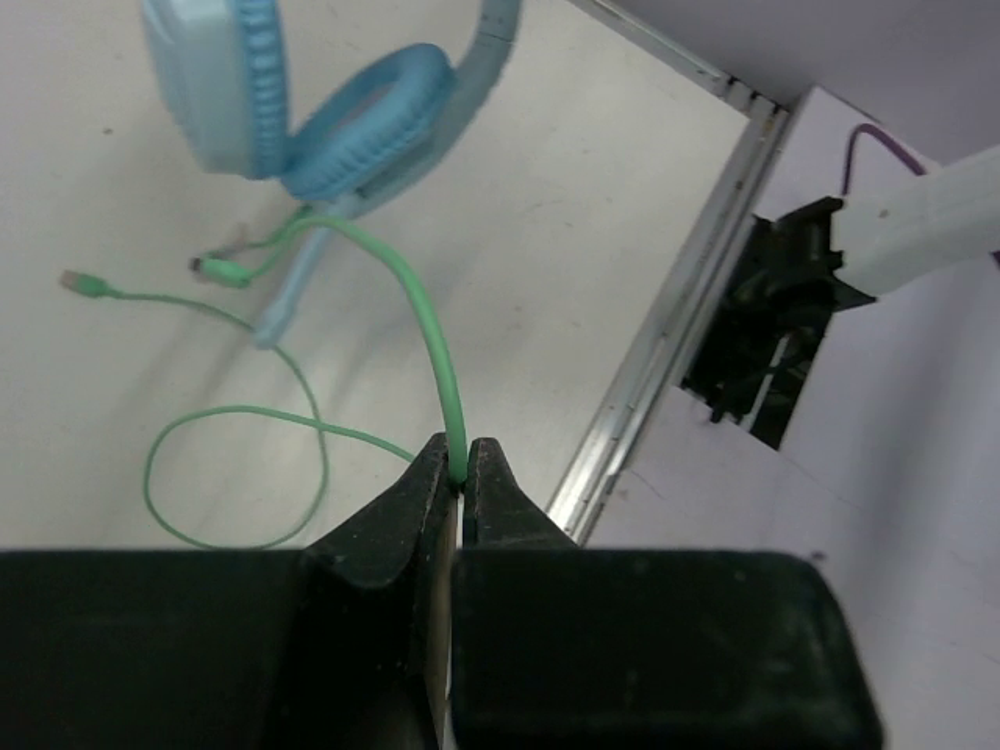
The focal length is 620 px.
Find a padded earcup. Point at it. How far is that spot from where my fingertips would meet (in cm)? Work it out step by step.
Where the fingertips would meet: pixel (466, 450), depth ≈ 14.9 cm
Padded earcup: pixel (386, 108), depth ≈ 32.0 cm
Forward = object depth - fingertip depth = 32.0 - 14.9 = 17.1 cm
Right of the fingertips ≈ -4.8 cm
Down from the fingertips ≈ -15.9 cm
Straight-line distance = sqrt(forward^2 + right^2 + down^2) = sqrt(17.1^2 + (-4.8)^2 + (-15.9)^2) = 23.8 cm
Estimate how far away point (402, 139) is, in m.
0.325
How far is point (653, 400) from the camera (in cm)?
55.4
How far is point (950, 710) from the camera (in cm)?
54.3
